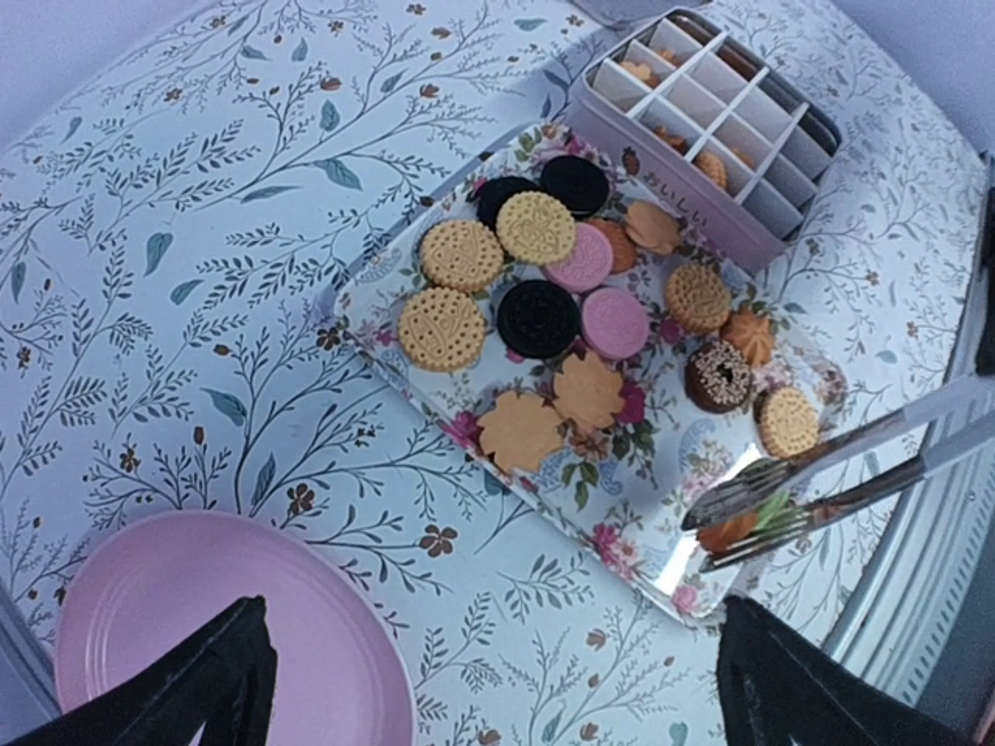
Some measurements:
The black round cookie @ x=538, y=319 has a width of 5cm.
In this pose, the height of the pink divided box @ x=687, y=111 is 6cm.
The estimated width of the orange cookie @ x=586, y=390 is 4cm.
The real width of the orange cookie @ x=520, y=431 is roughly 4cm.
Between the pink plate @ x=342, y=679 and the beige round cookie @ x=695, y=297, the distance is 30cm.
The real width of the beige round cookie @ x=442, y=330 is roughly 5cm.
